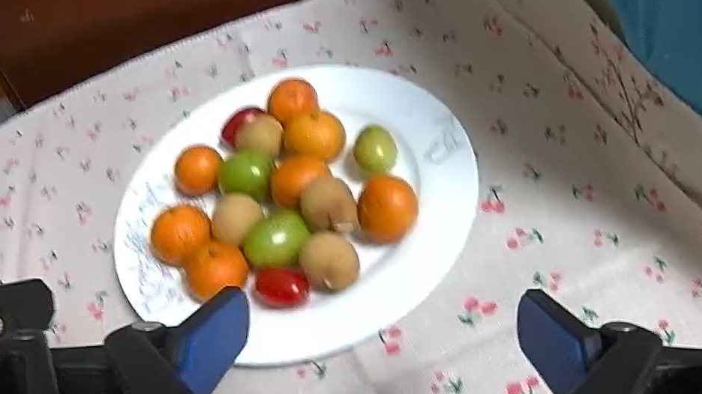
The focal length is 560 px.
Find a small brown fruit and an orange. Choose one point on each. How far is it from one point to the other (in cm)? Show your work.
Small brown fruit: at (328, 259), depth ≈ 24.6 cm
Orange: at (387, 208), depth ≈ 25.8 cm
Gap in the image plane ≈ 3.4 cm
Depth gap = 25.8 − 24.6 = 1.2 cm
Straight-line distance = √(gap in the image plane² + depth gap²) = √(3.4² + 1.2²) = 3.6 cm
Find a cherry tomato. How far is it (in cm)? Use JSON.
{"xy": [278, 286], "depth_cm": 24.8}
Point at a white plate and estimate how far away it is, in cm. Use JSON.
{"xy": [436, 161], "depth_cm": 29.5}
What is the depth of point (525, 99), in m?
0.33
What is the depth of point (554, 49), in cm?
30.3
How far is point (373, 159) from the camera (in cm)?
29.1
